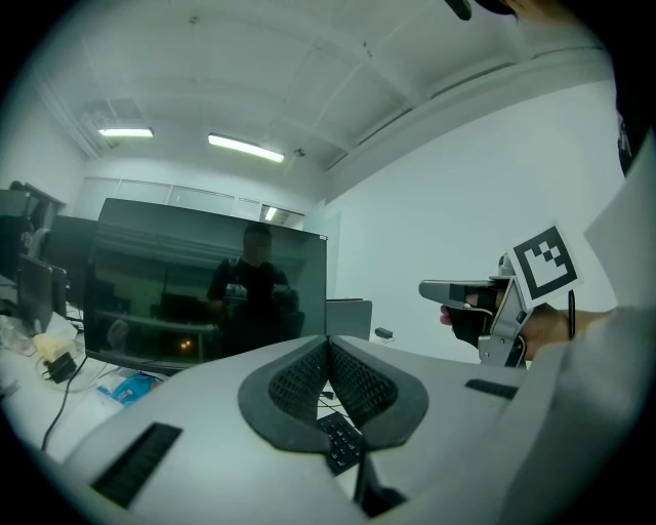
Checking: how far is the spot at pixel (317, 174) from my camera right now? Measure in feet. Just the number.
12.1
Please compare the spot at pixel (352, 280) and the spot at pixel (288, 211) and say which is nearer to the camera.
spot at pixel (352, 280)
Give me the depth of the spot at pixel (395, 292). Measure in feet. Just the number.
5.4
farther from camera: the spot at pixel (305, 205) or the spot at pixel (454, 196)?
spot at pixel (305, 205)
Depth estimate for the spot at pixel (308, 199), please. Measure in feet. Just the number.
11.6
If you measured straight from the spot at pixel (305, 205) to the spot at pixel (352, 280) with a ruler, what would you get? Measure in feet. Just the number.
7.2
